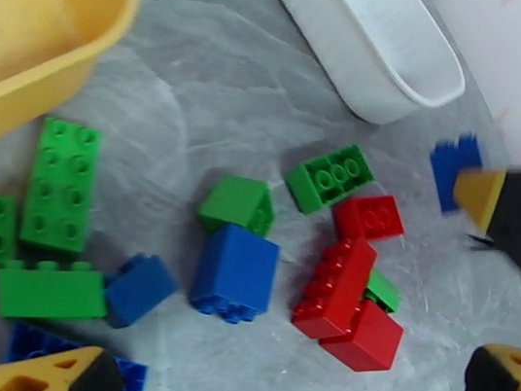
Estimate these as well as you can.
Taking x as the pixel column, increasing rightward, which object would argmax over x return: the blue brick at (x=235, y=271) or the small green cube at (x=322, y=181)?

the small green cube

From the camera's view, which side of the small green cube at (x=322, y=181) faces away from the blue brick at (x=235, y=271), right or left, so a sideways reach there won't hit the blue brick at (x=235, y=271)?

right

